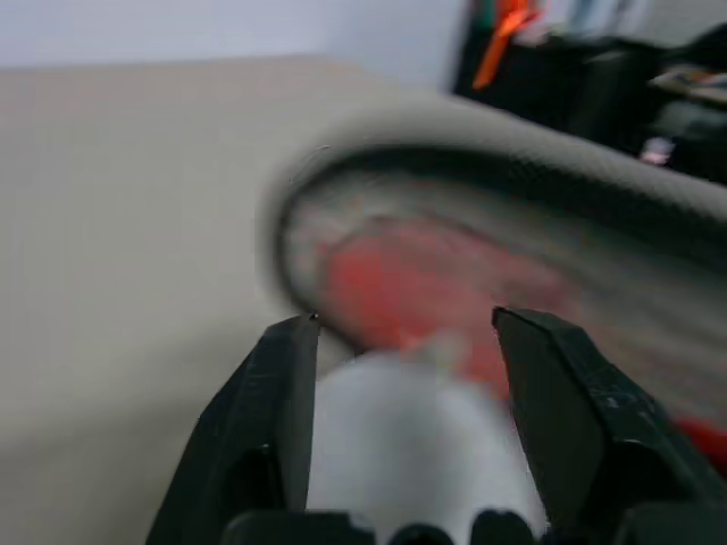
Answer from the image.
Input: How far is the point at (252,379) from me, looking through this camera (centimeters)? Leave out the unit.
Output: 7.1
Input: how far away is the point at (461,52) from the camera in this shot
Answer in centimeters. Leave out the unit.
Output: 88.2
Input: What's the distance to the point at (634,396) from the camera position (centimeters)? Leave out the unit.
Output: 6.7
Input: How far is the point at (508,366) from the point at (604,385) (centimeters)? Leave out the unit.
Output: 3.1
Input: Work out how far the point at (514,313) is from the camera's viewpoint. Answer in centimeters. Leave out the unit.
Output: 9.5
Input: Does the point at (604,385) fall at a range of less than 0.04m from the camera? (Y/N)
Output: N
